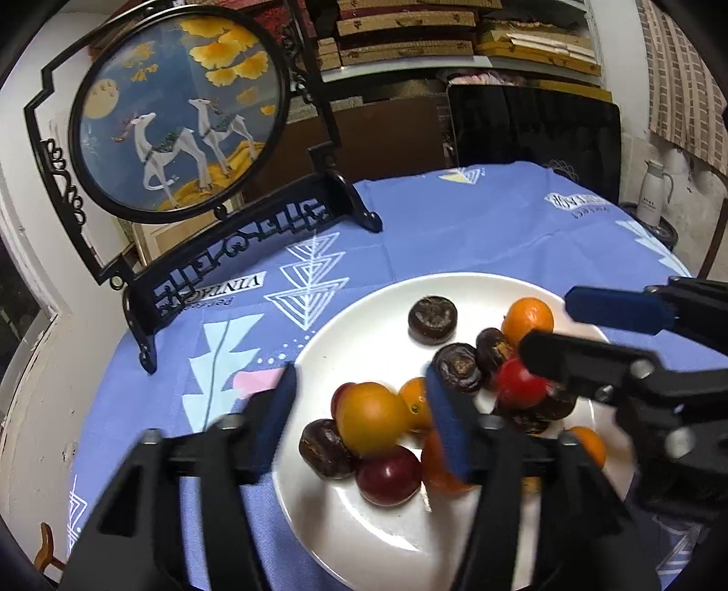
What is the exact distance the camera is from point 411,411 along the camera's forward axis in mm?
154

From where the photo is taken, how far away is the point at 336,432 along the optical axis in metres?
0.148

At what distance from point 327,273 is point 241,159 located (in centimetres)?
19.3

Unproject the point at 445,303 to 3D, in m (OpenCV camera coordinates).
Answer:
(0.070, 0.004, 0.224)

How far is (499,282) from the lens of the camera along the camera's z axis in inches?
8.88

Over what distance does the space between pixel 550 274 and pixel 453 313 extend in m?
0.143

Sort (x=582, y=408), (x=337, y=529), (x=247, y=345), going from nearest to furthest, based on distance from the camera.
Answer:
(x=337, y=529), (x=582, y=408), (x=247, y=345)

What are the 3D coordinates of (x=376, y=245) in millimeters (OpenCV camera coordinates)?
(22, -72, 374)

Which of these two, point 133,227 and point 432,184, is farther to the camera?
point 133,227

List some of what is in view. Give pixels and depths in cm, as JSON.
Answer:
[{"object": "white plate", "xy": [364, 536], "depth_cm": 12.3}, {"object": "orange fruit", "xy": [371, 418], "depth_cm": 12.6}, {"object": "upright round deer screen", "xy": [180, 105], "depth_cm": 22.6}, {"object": "blue tablecloth", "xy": [478, 237], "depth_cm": 33.6}, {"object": "dark red plum", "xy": [387, 475], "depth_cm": 12.6}]

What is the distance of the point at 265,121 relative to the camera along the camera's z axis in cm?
30.0

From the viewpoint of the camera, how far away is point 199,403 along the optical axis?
0.762 ft

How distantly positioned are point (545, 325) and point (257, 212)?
364 mm

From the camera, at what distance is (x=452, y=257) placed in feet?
1.036

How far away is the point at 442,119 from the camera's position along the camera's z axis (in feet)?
2.930

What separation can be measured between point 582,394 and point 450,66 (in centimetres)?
123.2

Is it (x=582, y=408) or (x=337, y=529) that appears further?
(x=582, y=408)

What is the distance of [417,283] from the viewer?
0.799 ft
